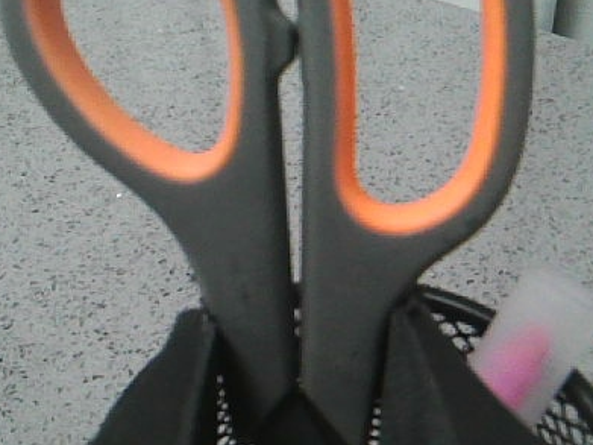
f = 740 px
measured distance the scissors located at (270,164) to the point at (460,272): 211mm
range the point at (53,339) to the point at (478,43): 294mm
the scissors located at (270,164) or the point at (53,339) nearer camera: the scissors located at (270,164)
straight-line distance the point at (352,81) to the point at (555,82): 337mm
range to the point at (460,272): 290mm
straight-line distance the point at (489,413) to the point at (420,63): 359mm
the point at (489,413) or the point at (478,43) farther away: the point at (478,43)
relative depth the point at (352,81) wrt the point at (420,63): -331mm
